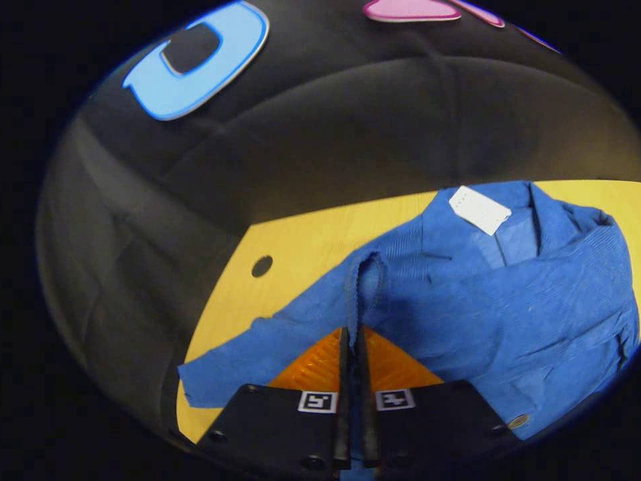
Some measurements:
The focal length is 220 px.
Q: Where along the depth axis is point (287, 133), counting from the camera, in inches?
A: approx. 12.2 in
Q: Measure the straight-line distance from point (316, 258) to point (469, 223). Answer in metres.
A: approx. 0.257 m
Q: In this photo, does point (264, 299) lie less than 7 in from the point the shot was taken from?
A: no
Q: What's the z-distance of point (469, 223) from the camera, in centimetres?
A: approx. 23.7 cm
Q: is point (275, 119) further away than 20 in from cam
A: no
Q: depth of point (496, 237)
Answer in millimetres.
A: approx. 198 mm
